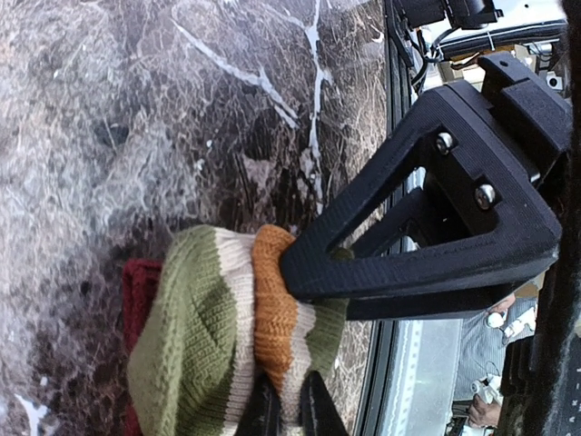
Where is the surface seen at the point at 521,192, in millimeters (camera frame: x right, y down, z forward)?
(65, -7, 67)

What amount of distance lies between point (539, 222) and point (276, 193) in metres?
0.094

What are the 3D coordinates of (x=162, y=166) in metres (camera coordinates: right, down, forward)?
(-0.035, -0.015, 0.084)

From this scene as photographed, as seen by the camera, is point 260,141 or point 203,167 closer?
point 203,167

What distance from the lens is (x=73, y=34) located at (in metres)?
0.061

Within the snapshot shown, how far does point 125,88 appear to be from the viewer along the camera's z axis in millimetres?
75

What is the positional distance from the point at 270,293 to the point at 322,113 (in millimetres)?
110

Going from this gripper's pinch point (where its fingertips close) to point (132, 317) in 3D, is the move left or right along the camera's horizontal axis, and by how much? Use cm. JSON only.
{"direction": "left", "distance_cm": 4.0}

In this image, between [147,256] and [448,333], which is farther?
[448,333]

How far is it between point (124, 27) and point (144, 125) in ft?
0.109

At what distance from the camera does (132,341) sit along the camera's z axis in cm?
6.9

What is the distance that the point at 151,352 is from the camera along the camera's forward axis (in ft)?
0.197

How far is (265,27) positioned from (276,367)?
0.455 ft

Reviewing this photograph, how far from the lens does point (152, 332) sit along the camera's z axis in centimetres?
6.2

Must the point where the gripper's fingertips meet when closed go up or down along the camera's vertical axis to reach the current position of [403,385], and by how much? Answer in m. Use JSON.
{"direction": "down", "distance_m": 0.093}

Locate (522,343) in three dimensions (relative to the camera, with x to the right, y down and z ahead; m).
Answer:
(0.082, 0.043, 0.079)

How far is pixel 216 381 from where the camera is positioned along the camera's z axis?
0.236 feet

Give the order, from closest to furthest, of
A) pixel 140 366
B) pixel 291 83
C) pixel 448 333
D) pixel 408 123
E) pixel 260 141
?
pixel 140 366 → pixel 408 123 → pixel 260 141 → pixel 291 83 → pixel 448 333

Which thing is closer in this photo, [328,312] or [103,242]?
[103,242]

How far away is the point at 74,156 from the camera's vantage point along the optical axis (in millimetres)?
64

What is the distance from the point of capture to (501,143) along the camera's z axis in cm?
7.4

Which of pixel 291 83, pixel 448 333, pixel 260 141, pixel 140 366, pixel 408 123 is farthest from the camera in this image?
pixel 448 333

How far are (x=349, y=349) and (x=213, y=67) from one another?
15.6cm

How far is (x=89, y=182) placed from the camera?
6.7 centimetres

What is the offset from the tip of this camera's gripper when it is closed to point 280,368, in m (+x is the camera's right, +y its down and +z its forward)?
(-0.003, -0.012, -0.013)

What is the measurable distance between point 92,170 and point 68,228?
16mm

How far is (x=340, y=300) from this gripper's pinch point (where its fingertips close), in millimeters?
31
